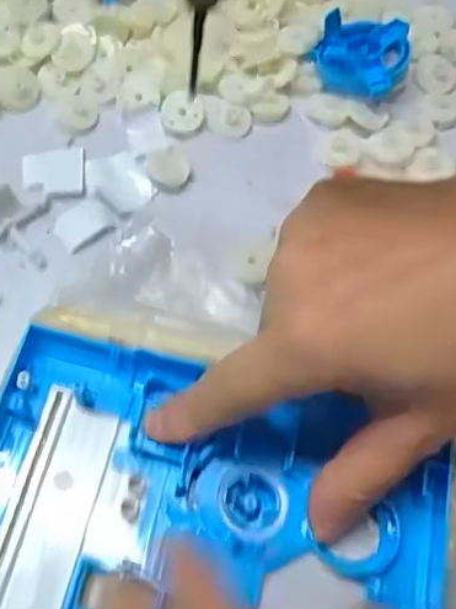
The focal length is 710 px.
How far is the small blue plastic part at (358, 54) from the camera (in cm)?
38.1
